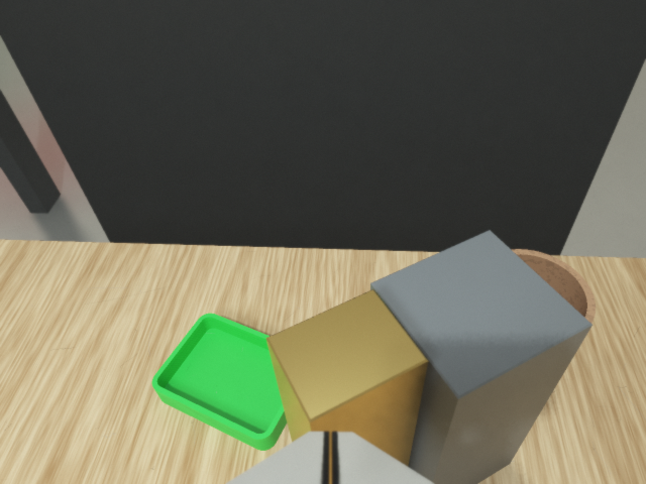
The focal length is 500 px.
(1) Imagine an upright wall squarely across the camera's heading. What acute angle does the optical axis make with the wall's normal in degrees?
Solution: Roughly 46 degrees.
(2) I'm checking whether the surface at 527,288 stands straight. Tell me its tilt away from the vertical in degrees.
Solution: Roughly 90 degrees.
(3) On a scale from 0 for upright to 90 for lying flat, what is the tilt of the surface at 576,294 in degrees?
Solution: Roughly 2 degrees.
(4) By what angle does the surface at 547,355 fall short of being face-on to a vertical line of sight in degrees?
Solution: Roughly 89 degrees.
